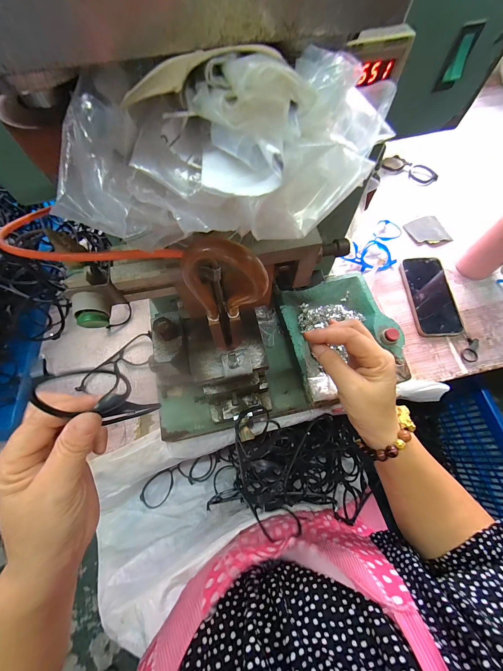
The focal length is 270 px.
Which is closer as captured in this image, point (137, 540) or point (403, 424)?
point (403, 424)

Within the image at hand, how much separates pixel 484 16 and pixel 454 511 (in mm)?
377

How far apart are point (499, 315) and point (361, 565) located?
49.4 centimetres

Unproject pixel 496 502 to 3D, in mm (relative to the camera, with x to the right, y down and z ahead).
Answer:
(723, 494, 795)

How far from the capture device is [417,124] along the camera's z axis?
196 mm

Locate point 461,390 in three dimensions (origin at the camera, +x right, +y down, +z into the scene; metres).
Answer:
(0.647, 0.169, 0.830)

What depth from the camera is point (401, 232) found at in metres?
0.55

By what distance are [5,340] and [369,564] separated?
0.56m

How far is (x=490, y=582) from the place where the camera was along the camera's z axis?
22.9 centimetres

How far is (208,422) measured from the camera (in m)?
0.38

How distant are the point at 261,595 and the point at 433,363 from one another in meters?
0.42

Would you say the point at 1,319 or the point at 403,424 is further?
the point at 1,319

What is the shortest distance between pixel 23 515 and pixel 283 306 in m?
0.35

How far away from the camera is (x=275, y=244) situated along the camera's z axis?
15.5 cm

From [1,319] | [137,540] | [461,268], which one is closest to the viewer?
[1,319]

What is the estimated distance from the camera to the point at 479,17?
147 mm

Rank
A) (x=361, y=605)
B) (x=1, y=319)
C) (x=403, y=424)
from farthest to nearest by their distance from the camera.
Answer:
(x=1, y=319), (x=403, y=424), (x=361, y=605)

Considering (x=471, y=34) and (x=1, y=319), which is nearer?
(x=471, y=34)

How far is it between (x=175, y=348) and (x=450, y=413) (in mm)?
999

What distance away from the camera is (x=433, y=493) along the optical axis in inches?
10.58

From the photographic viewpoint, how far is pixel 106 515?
0.48 m

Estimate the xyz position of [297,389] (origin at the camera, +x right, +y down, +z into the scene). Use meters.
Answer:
(0.067, 0.080, 0.396)

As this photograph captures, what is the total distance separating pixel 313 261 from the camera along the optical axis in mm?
170
